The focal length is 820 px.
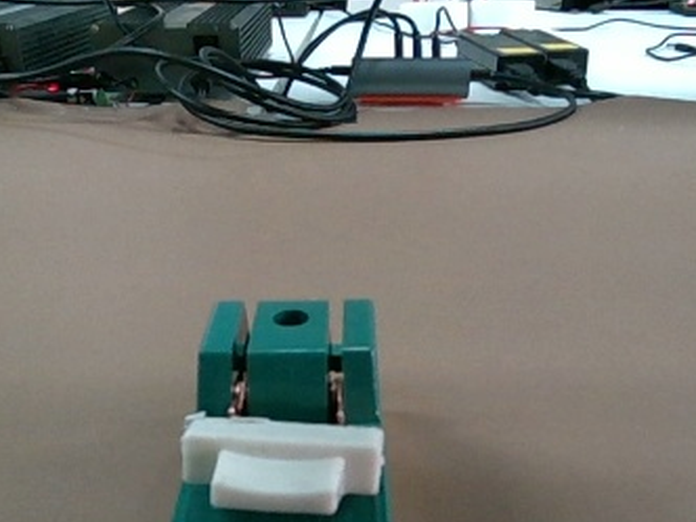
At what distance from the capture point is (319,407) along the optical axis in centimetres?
18.4

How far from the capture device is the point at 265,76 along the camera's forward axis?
0.66 m

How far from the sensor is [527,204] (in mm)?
416

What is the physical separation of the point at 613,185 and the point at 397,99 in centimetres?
23.7

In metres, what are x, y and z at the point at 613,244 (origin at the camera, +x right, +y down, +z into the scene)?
(0.120, -0.007, 0.367)

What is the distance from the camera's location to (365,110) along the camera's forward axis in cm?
61.2

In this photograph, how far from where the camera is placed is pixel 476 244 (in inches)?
14.52

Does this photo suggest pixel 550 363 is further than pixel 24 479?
Yes

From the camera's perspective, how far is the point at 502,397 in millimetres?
252

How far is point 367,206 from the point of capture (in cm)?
41.5

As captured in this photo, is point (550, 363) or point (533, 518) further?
point (550, 363)

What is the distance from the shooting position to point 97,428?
23.9 centimetres

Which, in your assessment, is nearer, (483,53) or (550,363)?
(550,363)

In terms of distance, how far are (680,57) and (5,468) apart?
79.7cm

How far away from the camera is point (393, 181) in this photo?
451mm

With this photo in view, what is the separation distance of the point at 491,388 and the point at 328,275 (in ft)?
0.34

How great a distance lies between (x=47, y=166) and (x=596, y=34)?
2.357 feet

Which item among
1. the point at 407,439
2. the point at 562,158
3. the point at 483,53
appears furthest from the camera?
the point at 483,53

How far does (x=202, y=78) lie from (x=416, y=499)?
19.41 inches

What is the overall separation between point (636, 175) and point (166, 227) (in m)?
0.26

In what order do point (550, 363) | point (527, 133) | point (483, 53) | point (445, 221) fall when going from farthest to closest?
point (483, 53), point (527, 133), point (445, 221), point (550, 363)

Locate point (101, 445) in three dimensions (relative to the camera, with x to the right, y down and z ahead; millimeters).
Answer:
(-71, 53, 231)

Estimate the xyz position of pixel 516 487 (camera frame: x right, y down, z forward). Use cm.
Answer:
(4.5, 6.0, 21.1)
